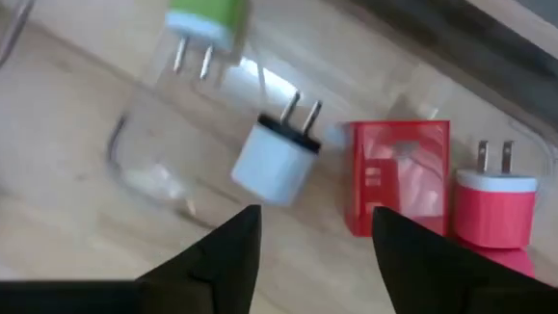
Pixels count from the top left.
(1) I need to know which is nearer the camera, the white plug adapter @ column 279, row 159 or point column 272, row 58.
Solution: The white plug adapter @ column 279, row 159.
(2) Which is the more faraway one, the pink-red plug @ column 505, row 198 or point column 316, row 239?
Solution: Point column 316, row 239.
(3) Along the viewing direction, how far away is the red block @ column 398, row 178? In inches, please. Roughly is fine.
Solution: 6 inches.
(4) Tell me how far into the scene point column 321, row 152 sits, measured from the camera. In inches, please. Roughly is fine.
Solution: 7 inches.
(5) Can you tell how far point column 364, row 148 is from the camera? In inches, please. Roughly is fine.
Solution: 6 inches.
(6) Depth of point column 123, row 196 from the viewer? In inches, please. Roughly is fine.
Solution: 7 inches.
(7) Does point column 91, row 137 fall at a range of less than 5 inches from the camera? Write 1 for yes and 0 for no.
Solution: 0
